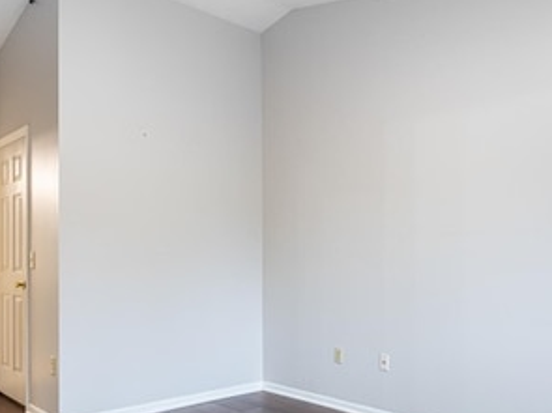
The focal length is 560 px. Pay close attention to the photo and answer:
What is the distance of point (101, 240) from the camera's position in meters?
3.73

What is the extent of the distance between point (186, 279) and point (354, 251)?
127 centimetres

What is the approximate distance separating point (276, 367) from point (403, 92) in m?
2.34

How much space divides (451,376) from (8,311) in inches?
131

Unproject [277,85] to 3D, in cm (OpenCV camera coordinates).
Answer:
(0, -97, 473)

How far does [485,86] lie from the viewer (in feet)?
11.3

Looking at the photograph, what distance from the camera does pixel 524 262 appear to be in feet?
10.6

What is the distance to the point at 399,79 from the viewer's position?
3.88 m

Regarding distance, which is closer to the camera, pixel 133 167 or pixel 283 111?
pixel 133 167

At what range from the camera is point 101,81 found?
3.83 metres

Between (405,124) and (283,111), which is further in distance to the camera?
(283,111)

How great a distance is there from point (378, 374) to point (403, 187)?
50.7 inches

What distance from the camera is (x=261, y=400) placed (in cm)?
428

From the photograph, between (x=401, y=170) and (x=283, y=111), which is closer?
(x=401, y=170)

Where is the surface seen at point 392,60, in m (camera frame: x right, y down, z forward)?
(0.76, -0.95, 3.94)

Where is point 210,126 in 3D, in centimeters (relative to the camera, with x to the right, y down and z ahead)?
(-52, -61, 448)

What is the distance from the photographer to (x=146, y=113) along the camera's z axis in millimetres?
4069

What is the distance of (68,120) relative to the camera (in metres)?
3.64

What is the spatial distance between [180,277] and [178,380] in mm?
770

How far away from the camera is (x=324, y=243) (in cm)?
424

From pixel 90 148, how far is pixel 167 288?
1.13 metres
